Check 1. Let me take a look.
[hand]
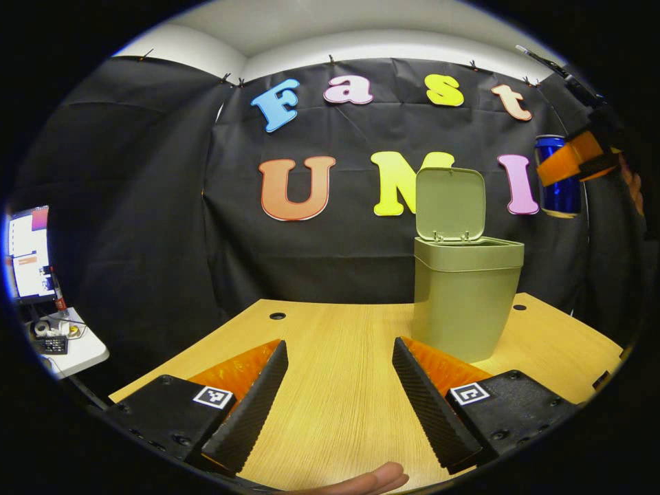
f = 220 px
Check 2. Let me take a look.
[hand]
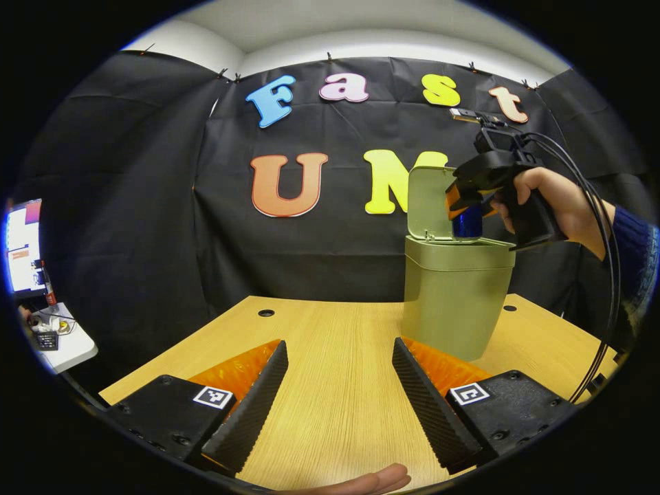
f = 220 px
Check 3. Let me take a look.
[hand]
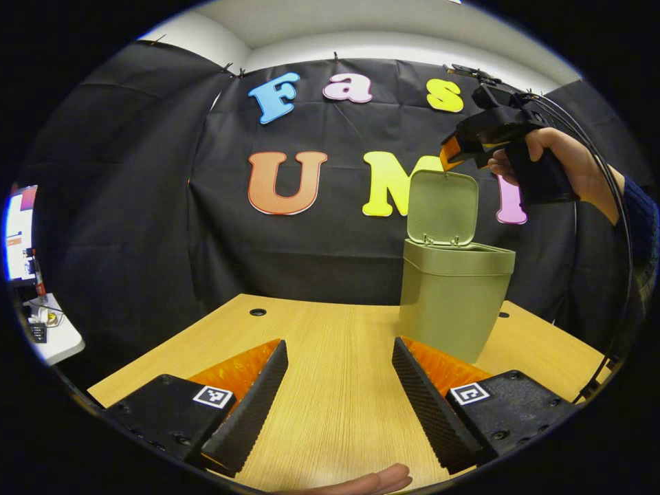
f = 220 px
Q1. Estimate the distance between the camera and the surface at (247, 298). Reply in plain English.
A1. In this image, the depth of the surface at (247, 298) is roughly 74.5 cm.

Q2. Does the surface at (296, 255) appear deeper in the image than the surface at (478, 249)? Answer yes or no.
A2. yes

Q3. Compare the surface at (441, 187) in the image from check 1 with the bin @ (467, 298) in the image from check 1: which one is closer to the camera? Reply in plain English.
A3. Of the bin @ (467, 298) in the image from check 1 and the surface at (441, 187) in the image from check 1, the one nearer the lens is the bin @ (467, 298) in the image from check 1.

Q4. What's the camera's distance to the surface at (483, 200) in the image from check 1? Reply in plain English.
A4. Relative to the camera, the surface at (483, 200) in the image from check 1 sits at a depth of 46.0 cm.

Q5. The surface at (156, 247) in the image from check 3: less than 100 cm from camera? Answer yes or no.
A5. yes

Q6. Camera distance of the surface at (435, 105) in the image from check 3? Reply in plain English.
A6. The distance from the camera to the surface at (435, 105) in the image from check 3 is 76.1 cm.

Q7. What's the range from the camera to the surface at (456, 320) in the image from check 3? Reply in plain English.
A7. Seen from the camera, the surface at (456, 320) in the image from check 3 lies at a depth of 32.4 cm.

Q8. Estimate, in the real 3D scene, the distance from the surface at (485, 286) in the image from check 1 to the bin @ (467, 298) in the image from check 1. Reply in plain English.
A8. The vector from the surface at (485, 286) in the image from check 1 to the bin @ (467, 298) in the image from check 1 has a length of 4.1 cm.

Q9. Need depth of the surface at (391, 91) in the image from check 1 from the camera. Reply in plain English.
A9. In camera coordinates, the surface at (391, 91) in the image from check 1 has a depth of 79.9 cm.

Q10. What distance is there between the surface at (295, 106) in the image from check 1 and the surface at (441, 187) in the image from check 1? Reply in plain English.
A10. Going straight from the surface at (295, 106) in the image from check 1 to the surface at (441, 187) in the image from check 1 covers 82.9 cm.

